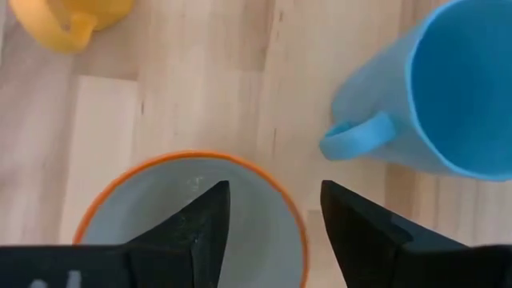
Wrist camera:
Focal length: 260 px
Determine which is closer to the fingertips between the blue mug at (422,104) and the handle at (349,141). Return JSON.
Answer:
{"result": "handle"}
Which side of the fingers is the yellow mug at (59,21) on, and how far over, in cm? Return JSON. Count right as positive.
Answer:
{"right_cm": -10.0}
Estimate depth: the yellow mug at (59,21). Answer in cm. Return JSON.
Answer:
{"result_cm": 11.9}
